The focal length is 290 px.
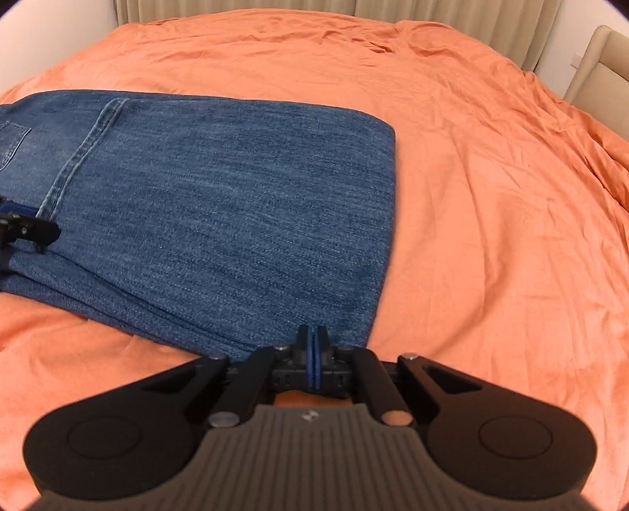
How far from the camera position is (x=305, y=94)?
0.285 m

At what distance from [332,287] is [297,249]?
0.090ft

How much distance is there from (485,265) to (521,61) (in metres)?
1.989

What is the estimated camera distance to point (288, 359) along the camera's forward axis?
0.313 ft

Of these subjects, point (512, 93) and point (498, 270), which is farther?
point (512, 93)

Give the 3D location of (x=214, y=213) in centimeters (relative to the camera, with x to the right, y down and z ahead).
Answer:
(-6.0, -3.0, 16.0)

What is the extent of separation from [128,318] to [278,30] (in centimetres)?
66.4

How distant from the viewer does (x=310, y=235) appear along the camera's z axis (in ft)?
0.521

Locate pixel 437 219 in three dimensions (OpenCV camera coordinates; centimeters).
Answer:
(8.2, -3.1, 18.5)

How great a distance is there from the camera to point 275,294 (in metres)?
0.139

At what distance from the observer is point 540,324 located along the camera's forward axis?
0.472ft

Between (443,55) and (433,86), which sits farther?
(443,55)

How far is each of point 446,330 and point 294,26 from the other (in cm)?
77.0

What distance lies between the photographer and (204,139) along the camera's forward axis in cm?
20.4

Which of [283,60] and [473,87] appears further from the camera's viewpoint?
[473,87]

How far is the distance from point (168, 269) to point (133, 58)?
52.2 cm

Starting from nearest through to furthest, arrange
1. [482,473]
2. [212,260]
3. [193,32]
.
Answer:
[482,473] < [212,260] < [193,32]

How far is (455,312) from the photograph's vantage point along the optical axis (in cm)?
14.3

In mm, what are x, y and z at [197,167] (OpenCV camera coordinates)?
(-83, -68, 185)

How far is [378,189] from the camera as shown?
0.186 metres

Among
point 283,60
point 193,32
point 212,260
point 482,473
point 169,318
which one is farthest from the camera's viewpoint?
point 193,32

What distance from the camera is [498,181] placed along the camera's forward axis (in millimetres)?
227

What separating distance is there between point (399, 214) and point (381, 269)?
50mm
